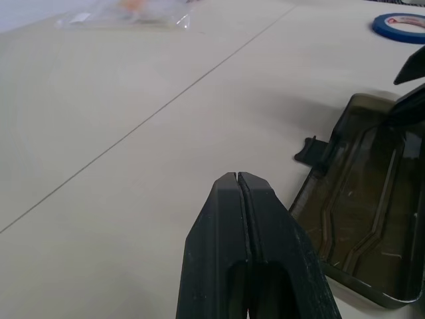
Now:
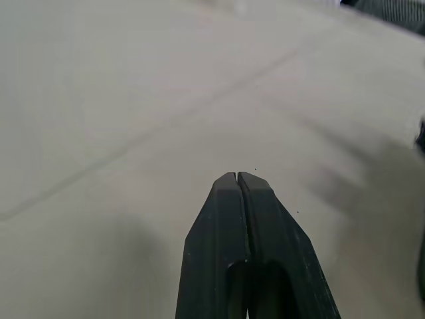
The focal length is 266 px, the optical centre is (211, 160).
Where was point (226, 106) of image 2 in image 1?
[166, 113]
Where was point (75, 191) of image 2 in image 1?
[48, 201]
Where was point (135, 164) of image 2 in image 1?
[91, 174]
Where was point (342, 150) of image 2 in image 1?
[262, 126]
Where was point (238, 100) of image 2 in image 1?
[177, 105]
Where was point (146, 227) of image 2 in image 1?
[96, 215]
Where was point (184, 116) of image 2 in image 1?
[131, 129]
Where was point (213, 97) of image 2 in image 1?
[156, 108]
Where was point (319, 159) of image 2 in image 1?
[239, 138]
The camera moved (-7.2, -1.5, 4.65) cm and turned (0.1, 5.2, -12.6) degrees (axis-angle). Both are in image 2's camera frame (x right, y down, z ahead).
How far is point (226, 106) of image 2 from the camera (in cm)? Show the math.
In image 1: (166, 113)
Lens distortion: small
With the camera's turn undone = (166, 113) rotated by (-0.1, -5.2, 12.6) degrees = (153, 101)
Disparity in x = 153 - 226 = -73 px
Pixels from centre = 153 - 211 = -58 px
Depth = (focal length * move right - pixels from centre * move ahead) / disparity = (266 * (-7.2) - (-58) * 4.65) / (-73) = (-1915.2 - (-269.7)) / (-73) = -1645.5 / (-73) = 22.5 cm
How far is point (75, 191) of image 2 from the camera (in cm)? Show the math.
In image 1: (48, 201)
Lens distortion: small
With the camera's turn undone = (48, 201) rotated by (-0.1, -5.2, 12.6) degrees = (7, 162)
Disparity in x = 7 - 75 = -68 px
Pixels from centre = 7 - 211 = -204 px
Depth = (focal length * move right - pixels from centre * move ahead) / disparity = (266 * (-7.2) - (-204) * 4.65) / (-68) = (-1915.2 - (-948.6)) / (-68) = -966.6 / (-68) = 14.2 cm
